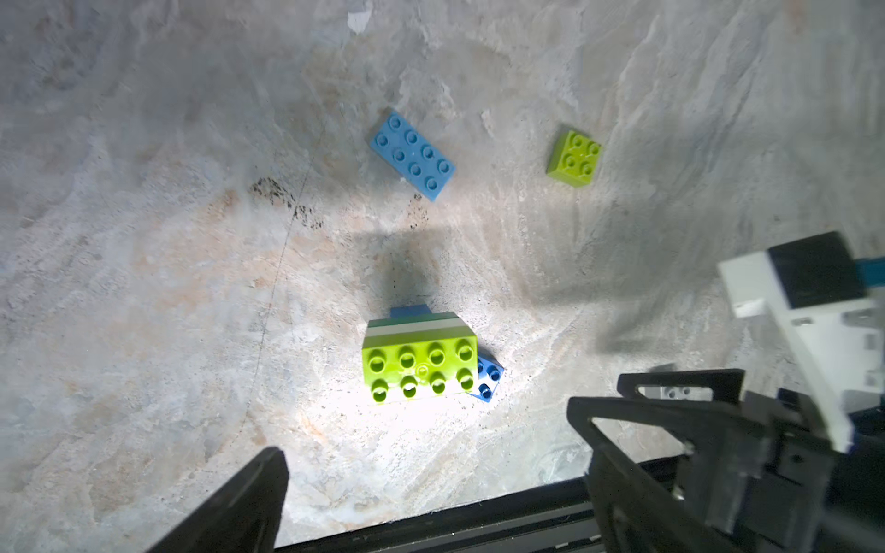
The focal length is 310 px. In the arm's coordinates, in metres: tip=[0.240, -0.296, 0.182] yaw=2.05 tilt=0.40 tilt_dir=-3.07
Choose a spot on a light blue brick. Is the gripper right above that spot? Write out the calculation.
Light blue brick: pixel (404, 148)
Going straight down, the gripper lands at: (415, 367)
Gap right in the image ≈ 0.001 m
Gap up in the image ≈ 0.132 m
Image right, in the arm's axes = (cos(yaw), sin(yaw)) = (cos(2.05), sin(2.05)) = (-0.461, 0.887)
Image up, in the arm's axes = (-sin(yaw), cos(yaw)) = (-0.887, -0.461)
Move = gap right × image right + gap up × image up = 0.001 × (-0.461, 0.887) + 0.132 × (-0.887, -0.461) = (-0.118, -0.060) m
New position = tip + move = (0.240, -0.296) + (-0.118, -0.060) = (0.122, -0.356) m
Length of the move = √((-0.118)² + (-0.060)²) = 0.132 m
Lined up (within 0.02 m)? 0.132 ≥ 0.02, so no
